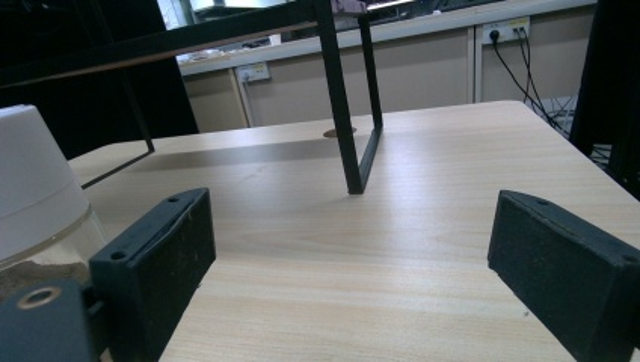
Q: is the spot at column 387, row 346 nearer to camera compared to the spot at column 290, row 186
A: yes
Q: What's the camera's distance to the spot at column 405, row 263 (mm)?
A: 214
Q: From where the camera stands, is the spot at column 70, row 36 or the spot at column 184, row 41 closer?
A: spot at column 184, row 41
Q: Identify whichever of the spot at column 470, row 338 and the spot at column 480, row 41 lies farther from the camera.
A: spot at column 480, row 41
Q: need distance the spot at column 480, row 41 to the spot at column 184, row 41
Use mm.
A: 1425
